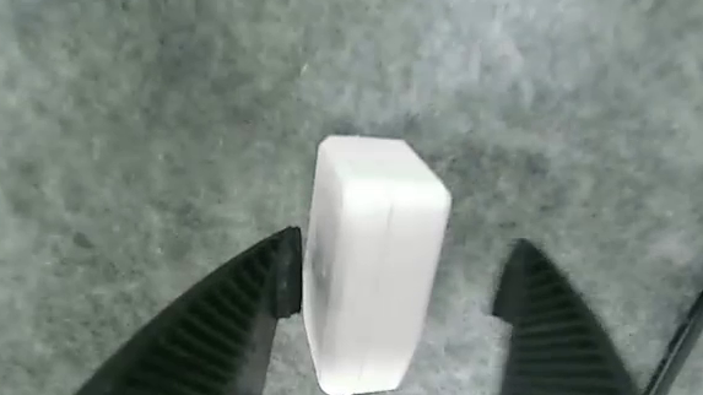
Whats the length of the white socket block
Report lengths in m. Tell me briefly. 0.06 m, roughly.
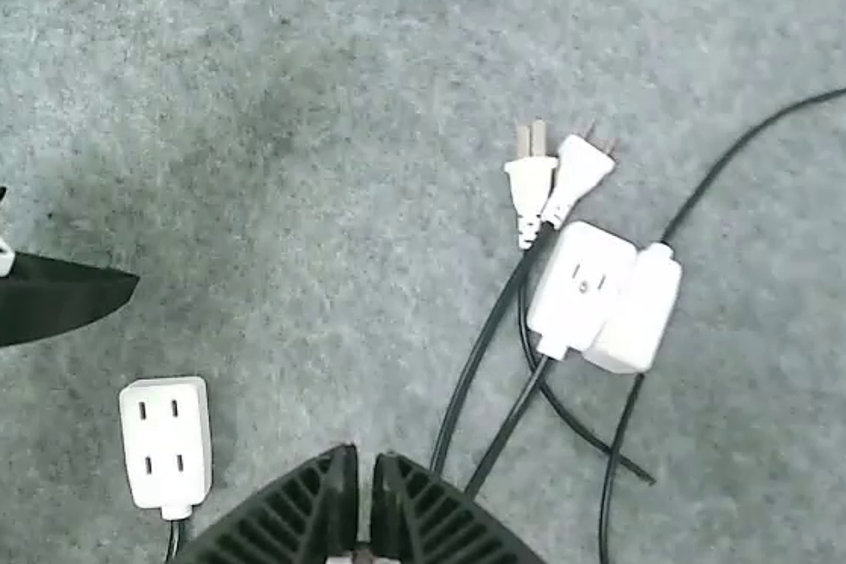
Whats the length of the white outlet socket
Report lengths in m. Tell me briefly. 0.06 m, roughly.
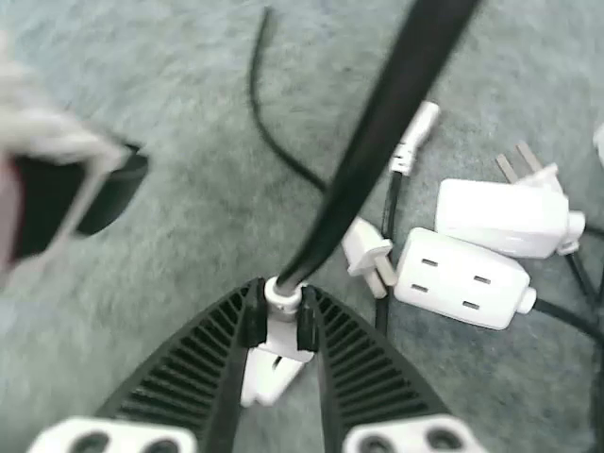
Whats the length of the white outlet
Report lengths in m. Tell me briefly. 0.06 m, roughly.
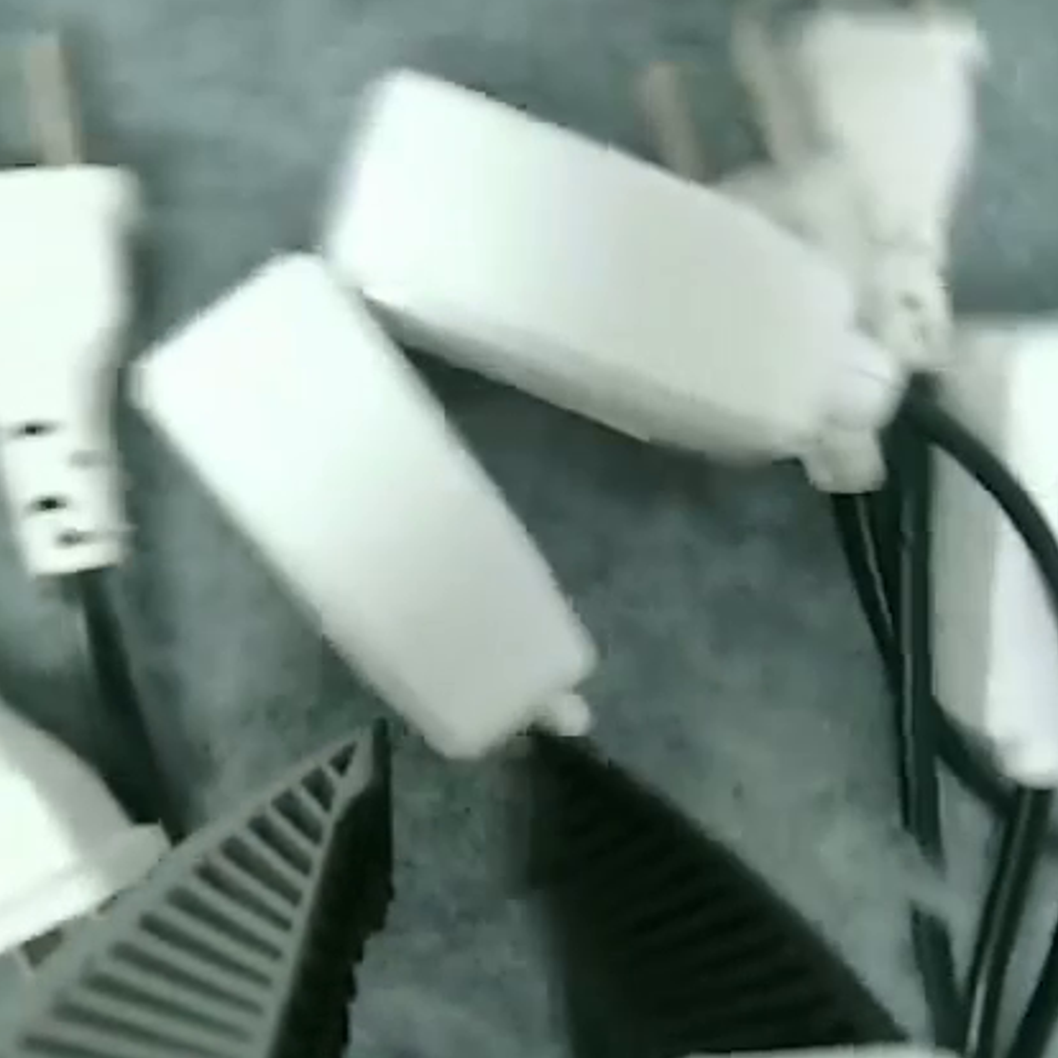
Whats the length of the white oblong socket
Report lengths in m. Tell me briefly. 0.05 m, roughly.
